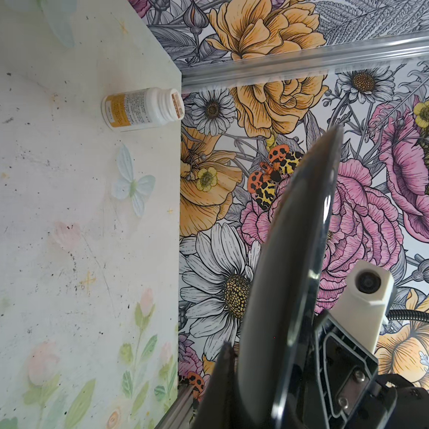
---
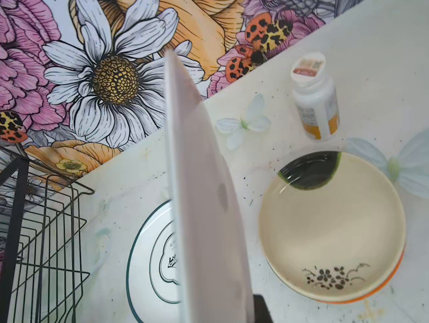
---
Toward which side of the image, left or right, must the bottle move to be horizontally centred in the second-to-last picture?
right
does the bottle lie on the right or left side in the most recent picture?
right
